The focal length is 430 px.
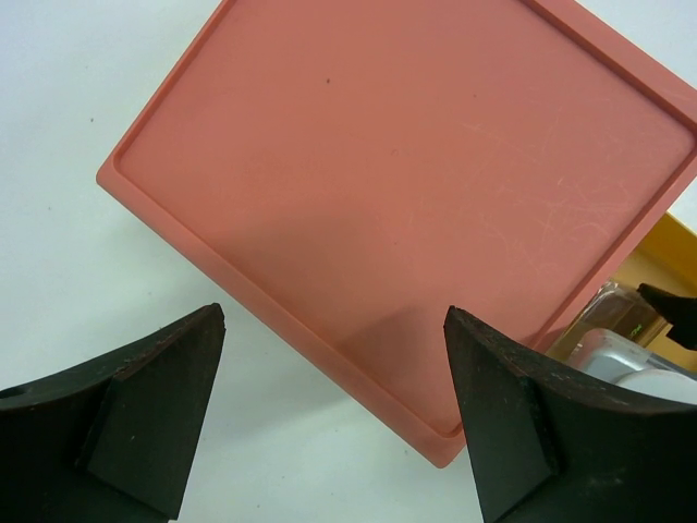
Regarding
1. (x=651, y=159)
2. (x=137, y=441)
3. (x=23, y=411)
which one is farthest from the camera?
(x=651, y=159)

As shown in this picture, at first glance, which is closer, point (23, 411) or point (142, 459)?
point (23, 411)

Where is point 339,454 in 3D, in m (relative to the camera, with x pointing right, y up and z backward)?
(-0.011, -0.151, -0.334)

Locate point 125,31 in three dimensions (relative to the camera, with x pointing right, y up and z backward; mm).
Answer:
(-181, 184, -336)

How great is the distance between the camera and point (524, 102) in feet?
0.579

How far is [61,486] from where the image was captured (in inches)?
2.71

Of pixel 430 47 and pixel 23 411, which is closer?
pixel 23 411

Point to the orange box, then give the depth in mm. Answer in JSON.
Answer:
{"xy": [414, 185], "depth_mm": 180}

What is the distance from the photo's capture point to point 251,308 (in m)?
0.183

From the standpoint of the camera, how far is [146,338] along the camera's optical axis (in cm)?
11.0

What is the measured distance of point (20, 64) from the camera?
34.4 cm

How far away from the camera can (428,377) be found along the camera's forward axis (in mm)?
181

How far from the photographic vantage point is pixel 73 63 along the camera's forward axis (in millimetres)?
340

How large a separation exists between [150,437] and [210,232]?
104 mm

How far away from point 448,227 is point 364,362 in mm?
67

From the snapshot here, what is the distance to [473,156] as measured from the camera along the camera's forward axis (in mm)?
178

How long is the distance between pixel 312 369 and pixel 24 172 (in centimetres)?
28.5

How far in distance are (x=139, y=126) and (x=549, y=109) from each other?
0.574ft
